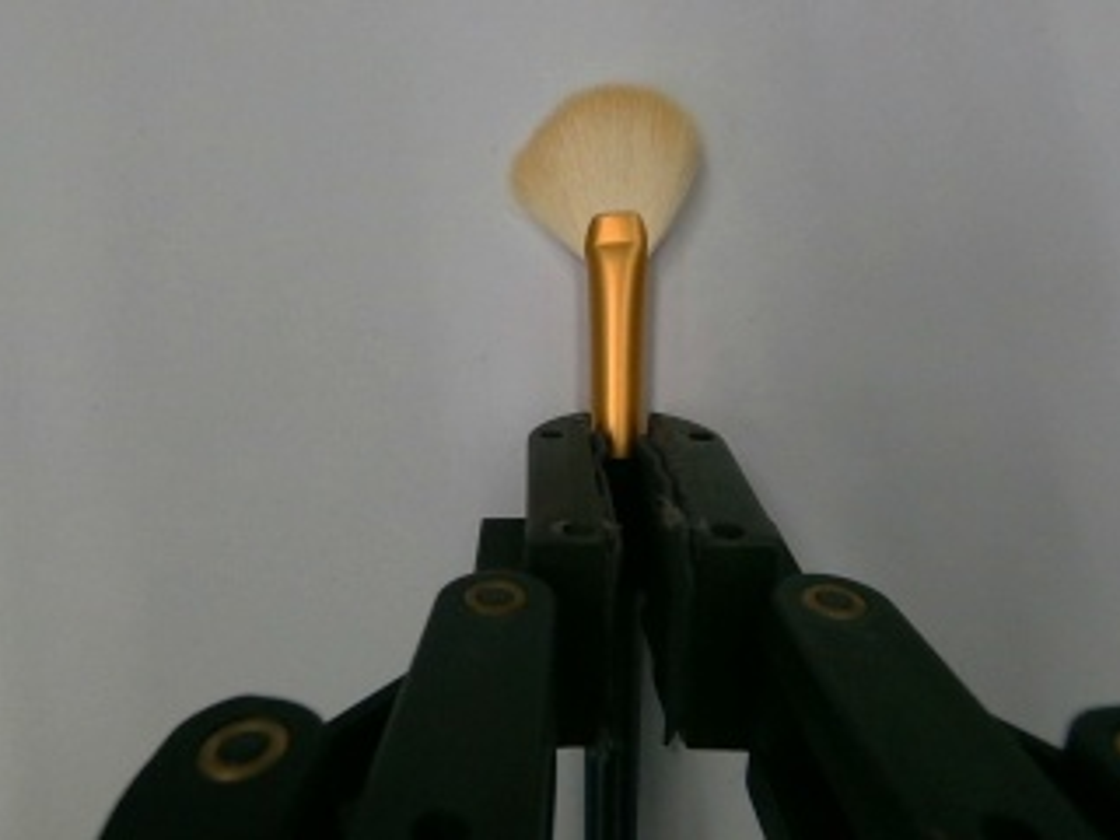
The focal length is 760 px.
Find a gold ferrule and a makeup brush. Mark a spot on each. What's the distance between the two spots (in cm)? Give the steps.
Gold ferrule: pixel (617, 253), depth: about 9.1 cm
Makeup brush: pixel (607, 159), depth: about 9.4 cm
Gap in the image plane: about 1.3 cm
Depth gap = 9.4 - 9.1 = 0.3 cm
Distance = sqrt(gap in the image plane^2 + depth gap^2) = sqrt(1.3^2 + 0.3^2) = 1.3 cm
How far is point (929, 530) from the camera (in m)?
0.108
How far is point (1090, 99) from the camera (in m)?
0.114
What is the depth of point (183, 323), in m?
0.117
